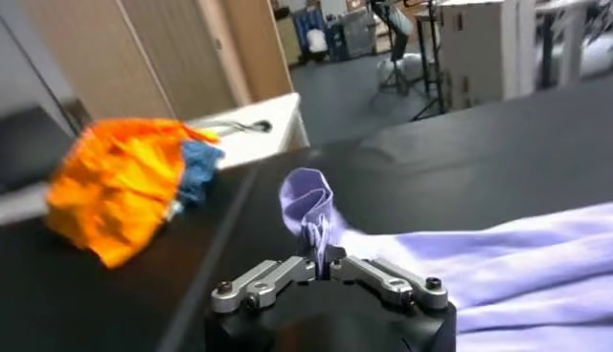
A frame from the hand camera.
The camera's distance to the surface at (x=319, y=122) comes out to 332 centimetres.
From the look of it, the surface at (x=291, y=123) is 94 centimetres from the camera.
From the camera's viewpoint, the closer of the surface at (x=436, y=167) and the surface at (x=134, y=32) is the surface at (x=436, y=167).
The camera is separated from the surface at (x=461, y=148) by 48 centimetres.
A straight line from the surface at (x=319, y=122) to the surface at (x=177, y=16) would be 184 centimetres long.
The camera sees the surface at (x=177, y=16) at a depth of 171 centimetres.
